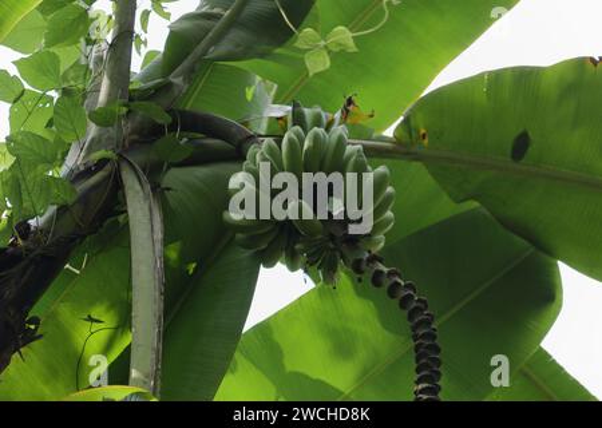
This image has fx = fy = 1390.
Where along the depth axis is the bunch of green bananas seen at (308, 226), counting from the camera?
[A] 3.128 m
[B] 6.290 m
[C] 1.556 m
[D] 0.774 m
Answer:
[A]
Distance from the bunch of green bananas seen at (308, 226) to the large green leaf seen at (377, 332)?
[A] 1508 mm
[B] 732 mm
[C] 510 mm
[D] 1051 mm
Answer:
[B]
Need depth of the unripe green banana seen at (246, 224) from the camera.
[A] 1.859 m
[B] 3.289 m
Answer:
[B]
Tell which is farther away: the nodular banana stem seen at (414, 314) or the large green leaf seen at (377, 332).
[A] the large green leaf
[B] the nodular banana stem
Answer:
[A]
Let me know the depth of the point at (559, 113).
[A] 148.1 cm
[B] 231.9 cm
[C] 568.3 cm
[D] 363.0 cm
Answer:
[D]
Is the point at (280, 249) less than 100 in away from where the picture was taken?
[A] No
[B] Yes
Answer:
[A]
